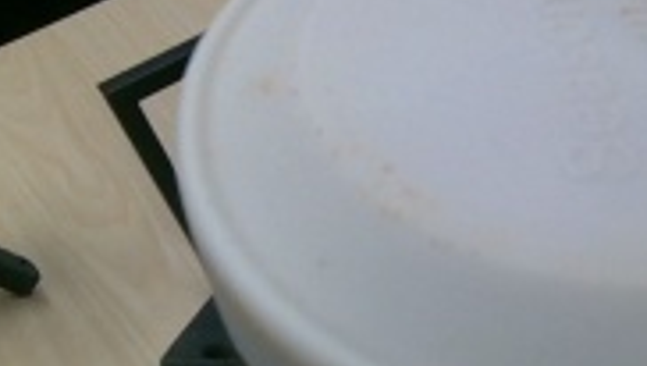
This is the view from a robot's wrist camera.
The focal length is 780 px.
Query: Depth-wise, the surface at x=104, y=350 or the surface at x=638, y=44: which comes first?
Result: the surface at x=638, y=44
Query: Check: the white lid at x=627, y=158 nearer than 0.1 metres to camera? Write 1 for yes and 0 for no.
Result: 1
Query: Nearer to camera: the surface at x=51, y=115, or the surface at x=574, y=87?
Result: the surface at x=574, y=87
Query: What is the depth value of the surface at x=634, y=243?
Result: roughly 0.048 metres
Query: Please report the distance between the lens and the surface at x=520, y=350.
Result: roughly 0.045 metres
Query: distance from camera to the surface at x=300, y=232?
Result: roughly 0.053 metres
